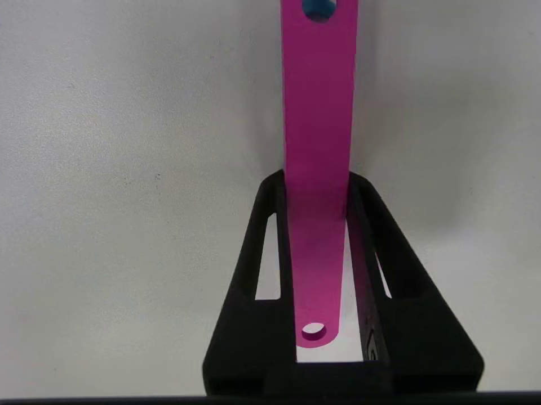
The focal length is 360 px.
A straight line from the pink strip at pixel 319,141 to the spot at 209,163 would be 4.0 cm long.
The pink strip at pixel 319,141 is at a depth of 10.2 cm.
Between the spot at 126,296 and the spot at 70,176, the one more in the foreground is the spot at 70,176.
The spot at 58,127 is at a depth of 12.1 cm.
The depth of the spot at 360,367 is 6.0 cm.
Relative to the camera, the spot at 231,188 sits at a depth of 12.7 cm.
